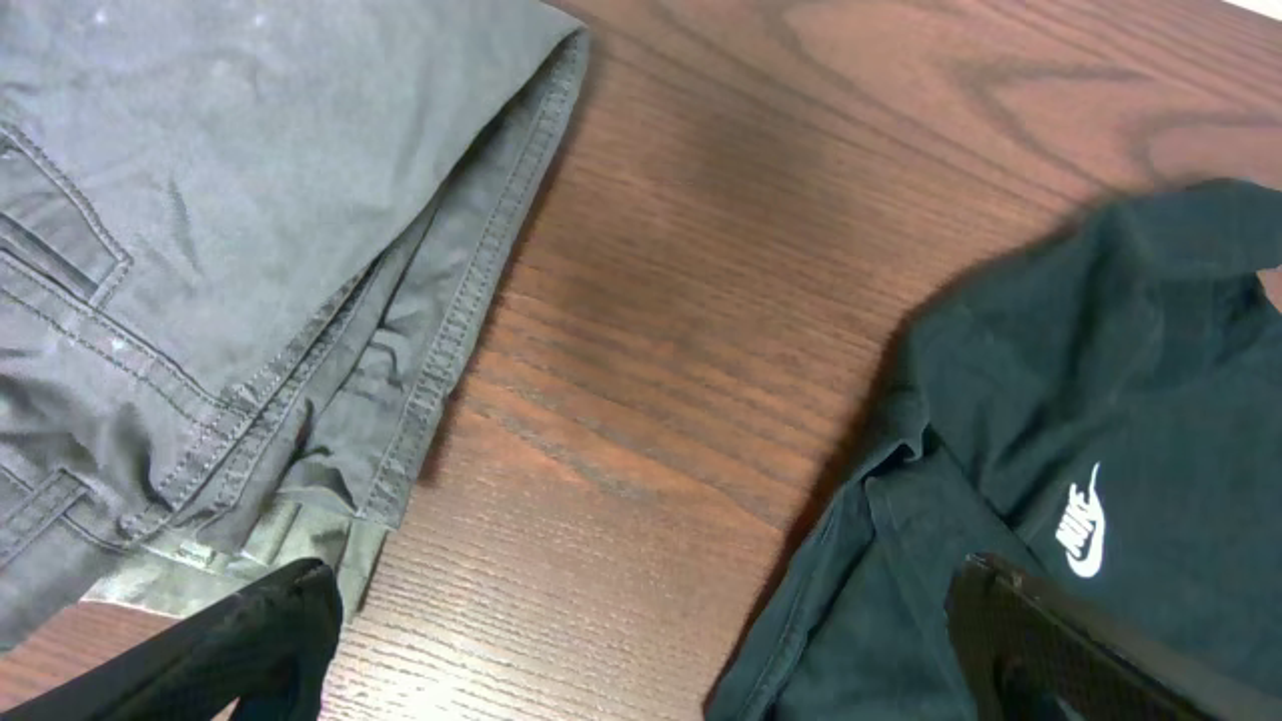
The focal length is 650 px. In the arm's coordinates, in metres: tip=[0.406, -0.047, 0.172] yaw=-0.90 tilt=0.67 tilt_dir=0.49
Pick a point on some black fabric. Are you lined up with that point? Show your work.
Black fabric: pixel (1088, 367)
Spot straight below the gripper: (583, 528)
Gap right in the image: about 0.229 m
Gap up in the image: about 0.073 m
Image right, in the arm's axes = (cos(yaw), sin(yaw)) = (cos(-0.90), sin(-0.90)) = (0.622, -0.783)
Image up, in the arm's axes = (-sin(yaw), cos(yaw)) = (0.783, 0.622)
Move = gap right * image right + gap up * image up = 0.229 * (0.622, -0.783) + 0.073 * (0.783, 0.622) = (0.200, -0.134) m
New position = tip + move = (0.406, -0.047) + (0.200, -0.134) = (0.606, -0.181) m
Distance to move = sqrt(0.200^2 + (-0.134)^2) = 0.241 m
Lined up (within 0.02 m)? 0.241 >= 0.02, so no
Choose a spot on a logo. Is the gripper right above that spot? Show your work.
Logo: pixel (1078, 533)
Spot straight below the gripper: (583, 528)
Gap right in the image: about 0.219 m
Gap up in the image: about -0.002 m
Image right, in the arm's axes = (cos(yaw), sin(yaw)) = (cos(-0.90), sin(-0.90)) = (0.622, -0.783)
Image up, in the arm's axes = (-sin(yaw), cos(yaw)) = (0.783, 0.622)
Move = gap right * image right + gap up * image up = 0.219 * (0.622, -0.783) + (-0.002) * (0.783, 0.622) = (0.135, -0.173) m
New position = tip + move = (0.406, -0.047) + (0.135, -0.173) = (0.541, -0.220) m
Distance to move = sqrt(0.135^2 + (-0.173)^2) = 0.219 m
Lined up (within 0.02 m)? 0.219 >= 0.02, so no
